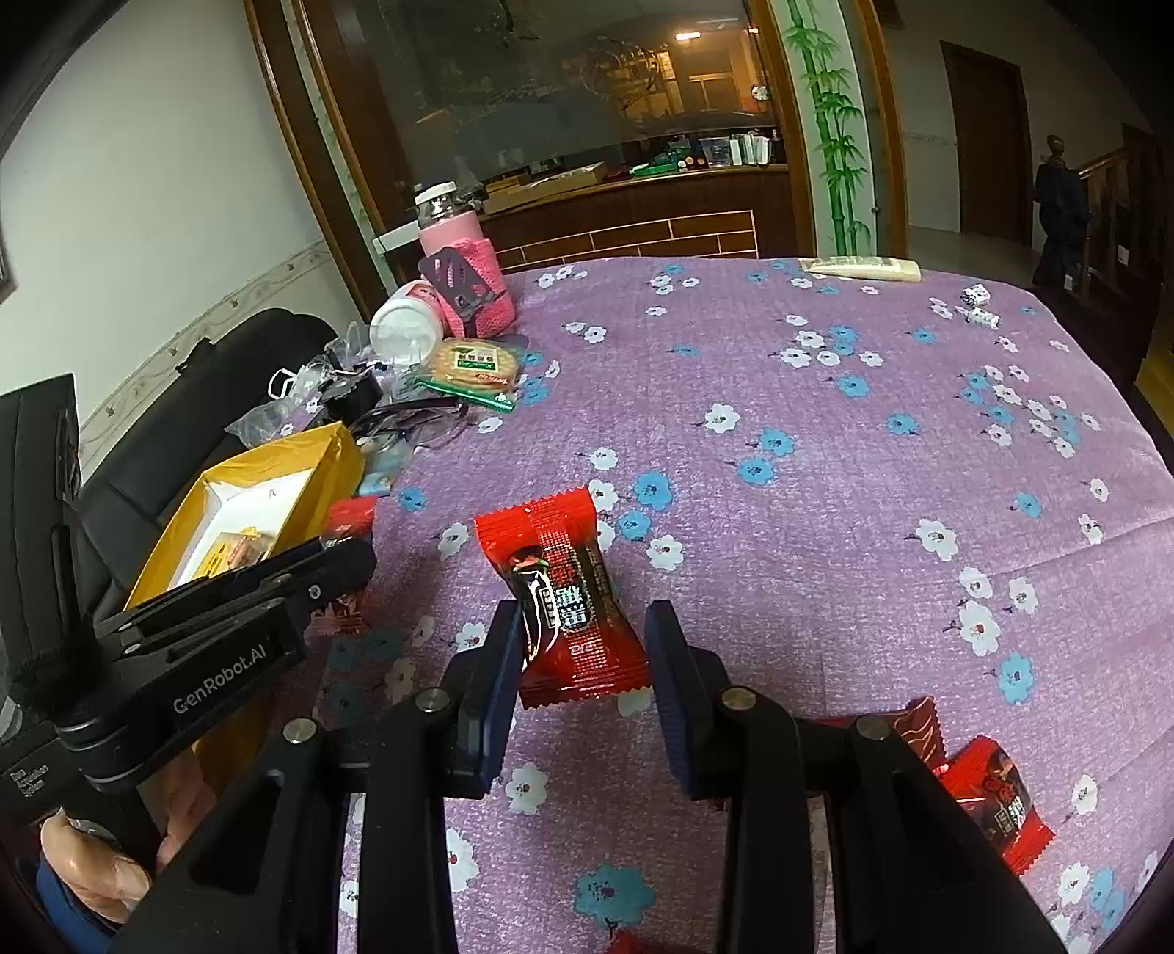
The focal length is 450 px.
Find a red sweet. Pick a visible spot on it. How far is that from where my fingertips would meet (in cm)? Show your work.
Where the fingertips would meet: at (589, 619), depth ≈ 12.9 cm
Red sweet: at (585, 650), depth ≈ 11.9 cm
Forward = object depth − fingertip depth = 11.9 − 12.9 = -1.0 cm
Right of the fingertips ≈ -0.1 cm
Down from the fingertips ≈ 0.6 cm
Straight-line distance = √(forward² + right² + down²) = √((-1.0)² + (-0.1)² + 0.6²) = 1.2 cm
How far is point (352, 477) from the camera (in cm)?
30.9
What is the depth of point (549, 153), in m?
1.054
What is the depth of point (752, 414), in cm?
27.1
